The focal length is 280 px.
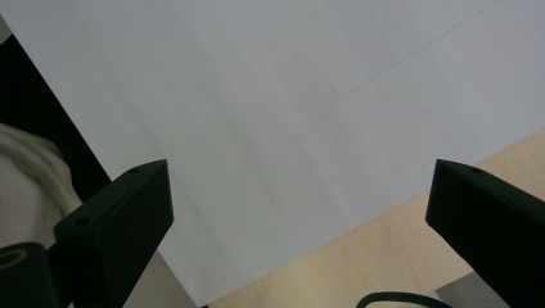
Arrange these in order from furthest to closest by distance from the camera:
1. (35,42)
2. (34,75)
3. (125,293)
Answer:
1. (34,75)
2. (35,42)
3. (125,293)

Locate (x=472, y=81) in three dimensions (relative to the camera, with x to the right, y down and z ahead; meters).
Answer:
(0.211, -0.076, 0.292)

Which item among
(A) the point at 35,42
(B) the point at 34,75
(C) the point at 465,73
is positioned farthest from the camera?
(B) the point at 34,75

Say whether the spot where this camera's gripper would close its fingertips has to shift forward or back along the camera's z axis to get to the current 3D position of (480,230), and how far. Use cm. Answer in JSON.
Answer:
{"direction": "back", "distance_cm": 3.6}

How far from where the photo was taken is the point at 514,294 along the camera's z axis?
0.222ft

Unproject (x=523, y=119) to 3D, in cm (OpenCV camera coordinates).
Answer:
(26.6, -3.6, 29.3)

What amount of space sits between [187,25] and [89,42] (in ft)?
0.377

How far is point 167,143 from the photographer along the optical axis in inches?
12.62

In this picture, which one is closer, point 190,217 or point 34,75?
point 190,217

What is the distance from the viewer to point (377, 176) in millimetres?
310

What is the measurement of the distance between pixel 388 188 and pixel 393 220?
0.151 ft

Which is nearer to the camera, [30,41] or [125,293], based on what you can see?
[125,293]

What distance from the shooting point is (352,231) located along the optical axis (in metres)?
0.334

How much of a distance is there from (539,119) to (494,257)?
31.9cm

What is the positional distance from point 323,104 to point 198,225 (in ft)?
0.656

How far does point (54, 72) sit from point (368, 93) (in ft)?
1.168

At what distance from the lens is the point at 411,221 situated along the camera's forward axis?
32.6cm

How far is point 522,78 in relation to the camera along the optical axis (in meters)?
0.288

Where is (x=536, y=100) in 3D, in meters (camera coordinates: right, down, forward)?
(0.276, -0.055, 0.290)

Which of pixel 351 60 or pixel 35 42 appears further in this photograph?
pixel 35 42

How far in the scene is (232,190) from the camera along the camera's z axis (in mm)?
322

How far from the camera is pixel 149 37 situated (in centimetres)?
30.8

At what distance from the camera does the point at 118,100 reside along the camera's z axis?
31.9cm

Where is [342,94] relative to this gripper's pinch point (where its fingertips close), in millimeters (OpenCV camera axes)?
(67, -71, 189)

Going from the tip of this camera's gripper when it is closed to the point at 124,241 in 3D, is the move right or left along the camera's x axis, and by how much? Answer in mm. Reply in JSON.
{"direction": "left", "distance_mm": 44}

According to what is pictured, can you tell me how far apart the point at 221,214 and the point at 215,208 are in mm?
11

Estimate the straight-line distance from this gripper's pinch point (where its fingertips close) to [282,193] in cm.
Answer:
21.0
